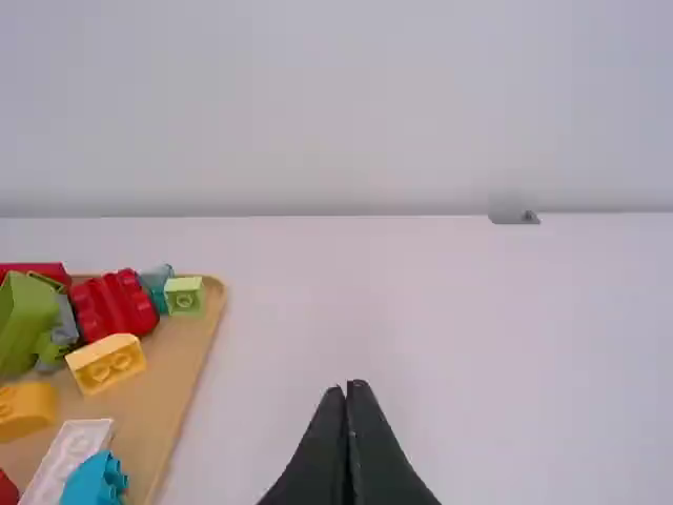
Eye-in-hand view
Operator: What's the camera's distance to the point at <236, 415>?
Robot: About 30.3 cm
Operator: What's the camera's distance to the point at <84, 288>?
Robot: About 37.2 cm
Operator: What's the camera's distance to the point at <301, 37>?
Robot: About 47.6 cm
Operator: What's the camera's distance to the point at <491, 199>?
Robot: About 59.2 cm
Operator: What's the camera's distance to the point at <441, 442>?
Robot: About 28.6 cm
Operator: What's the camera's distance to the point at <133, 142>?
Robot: About 53.2 cm
